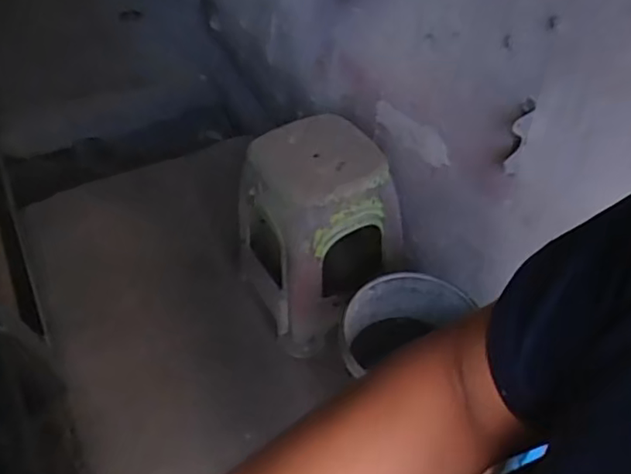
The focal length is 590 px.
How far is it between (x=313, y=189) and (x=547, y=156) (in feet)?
1.769

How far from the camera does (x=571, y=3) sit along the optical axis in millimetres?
999

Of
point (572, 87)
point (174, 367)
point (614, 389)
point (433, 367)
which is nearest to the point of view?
point (614, 389)

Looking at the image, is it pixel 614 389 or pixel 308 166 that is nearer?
pixel 614 389

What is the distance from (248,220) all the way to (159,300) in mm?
363

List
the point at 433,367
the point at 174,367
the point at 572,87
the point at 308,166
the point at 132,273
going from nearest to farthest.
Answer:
the point at 433,367 → the point at 572,87 → the point at 308,166 → the point at 174,367 → the point at 132,273

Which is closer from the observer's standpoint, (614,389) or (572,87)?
(614,389)

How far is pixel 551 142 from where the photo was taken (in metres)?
1.147

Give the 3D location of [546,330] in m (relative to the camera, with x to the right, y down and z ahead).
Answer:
(0.126, 0.051, 0.322)

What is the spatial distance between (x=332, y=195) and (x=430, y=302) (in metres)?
0.359

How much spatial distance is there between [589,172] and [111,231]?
1.409m

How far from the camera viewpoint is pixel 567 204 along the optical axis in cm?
114.2

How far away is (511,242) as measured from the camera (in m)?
1.357

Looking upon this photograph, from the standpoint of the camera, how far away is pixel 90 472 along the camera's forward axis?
1535 millimetres

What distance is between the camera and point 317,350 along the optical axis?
1.690 metres

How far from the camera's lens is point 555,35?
1.054 meters

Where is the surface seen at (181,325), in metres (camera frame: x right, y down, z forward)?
(-0.393, 0.260, 1.753)

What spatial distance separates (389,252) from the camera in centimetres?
190.2

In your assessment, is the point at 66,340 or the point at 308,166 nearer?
the point at 308,166

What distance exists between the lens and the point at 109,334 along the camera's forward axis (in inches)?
67.47

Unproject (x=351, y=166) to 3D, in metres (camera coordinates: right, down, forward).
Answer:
(0.094, -0.182, 1.527)

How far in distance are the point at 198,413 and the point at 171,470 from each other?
15.4 centimetres

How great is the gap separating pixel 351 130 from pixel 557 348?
4.550 ft
